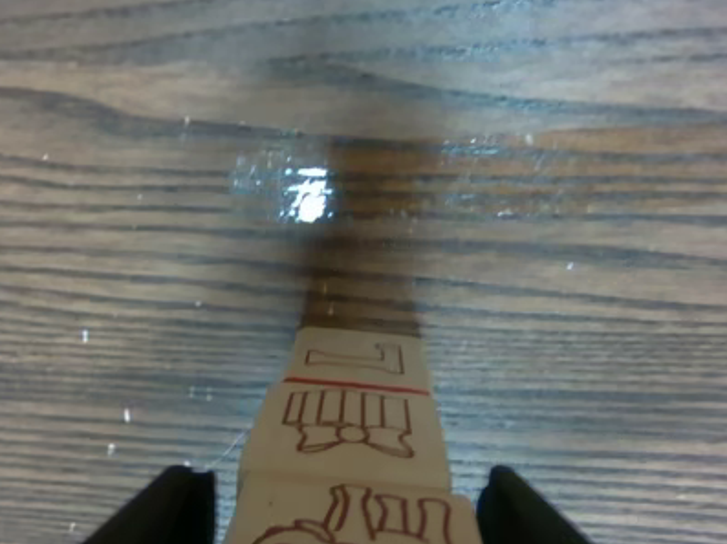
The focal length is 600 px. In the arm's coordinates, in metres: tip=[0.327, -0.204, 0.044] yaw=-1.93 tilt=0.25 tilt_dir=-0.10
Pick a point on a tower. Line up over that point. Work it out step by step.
Tower: at (352, 455)
Going straight down, the gripper lands at: (335, 385)
Gap right in the image ≈ 0.005 m
Gap up in the image ≈ 0.012 m, ignoring height (the point only appears below the landing spot because of the viewpoint)
Image right, in the arm's axes = (cos(yaw), sin(yaw)) = (cos(-1.93), sin(-1.93)) = (-0.352, -0.936)
Image up, in the arm's axes = (-sin(yaw), cos(yaw)) = (0.936, -0.352)
Move = gap right · image right + gap up · image up = 0.005 · (-0.352, -0.936) + 0.012 · (0.936, -0.352) = (0.009, -0.009) m
New position = tip + move = (0.327, -0.204) + (0.009, -0.009) = (0.336, -0.213) m
Length of the move = √(0.009² + (-0.009)²) = 0.013 m
Lined up to begin with (within 0.02 m)? 0.013 < 0.02, so yes
